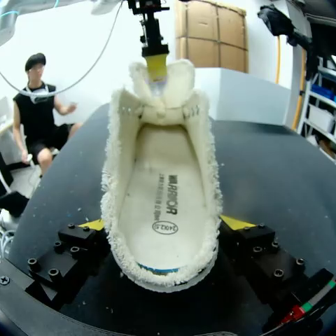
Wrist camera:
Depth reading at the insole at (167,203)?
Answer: 11.4 centimeters.
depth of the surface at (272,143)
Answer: 26.7 centimeters.
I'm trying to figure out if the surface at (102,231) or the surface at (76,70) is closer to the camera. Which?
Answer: The surface at (102,231).
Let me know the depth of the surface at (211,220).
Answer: 7.6 centimeters.
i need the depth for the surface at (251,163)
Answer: 20.3 centimeters.
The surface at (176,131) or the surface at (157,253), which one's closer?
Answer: The surface at (157,253).
